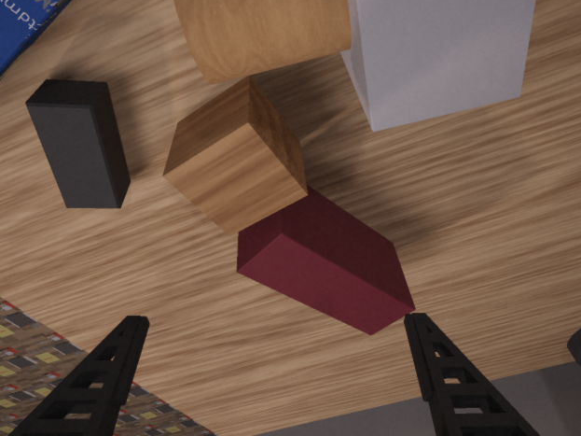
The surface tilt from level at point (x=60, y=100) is 88 degrees.
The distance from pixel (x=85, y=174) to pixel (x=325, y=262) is 13.9 cm.
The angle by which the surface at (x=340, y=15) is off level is 6 degrees.
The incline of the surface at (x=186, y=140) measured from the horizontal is 90 degrees.
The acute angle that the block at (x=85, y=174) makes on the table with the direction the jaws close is 85 degrees.
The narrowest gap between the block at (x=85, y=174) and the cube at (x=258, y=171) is 3.3 cm.
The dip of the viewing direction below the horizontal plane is 47 degrees.
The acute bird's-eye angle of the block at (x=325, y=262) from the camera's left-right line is 41 degrees.
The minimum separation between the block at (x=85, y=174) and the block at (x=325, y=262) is 7.0 cm.
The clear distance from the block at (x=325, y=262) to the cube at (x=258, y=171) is 0.6 cm.
